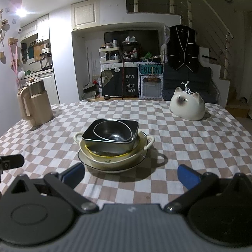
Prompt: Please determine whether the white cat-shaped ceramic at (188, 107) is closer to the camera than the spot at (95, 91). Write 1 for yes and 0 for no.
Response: 1

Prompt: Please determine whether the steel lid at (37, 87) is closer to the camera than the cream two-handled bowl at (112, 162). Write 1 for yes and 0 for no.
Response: 0

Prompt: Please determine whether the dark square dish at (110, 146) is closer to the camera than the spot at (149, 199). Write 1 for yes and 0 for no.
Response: 0

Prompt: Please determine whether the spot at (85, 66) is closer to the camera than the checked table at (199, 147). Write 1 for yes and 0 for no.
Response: 0

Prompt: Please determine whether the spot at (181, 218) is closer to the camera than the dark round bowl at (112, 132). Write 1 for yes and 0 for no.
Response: 1

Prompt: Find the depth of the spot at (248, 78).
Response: I'd say 198.3 cm.

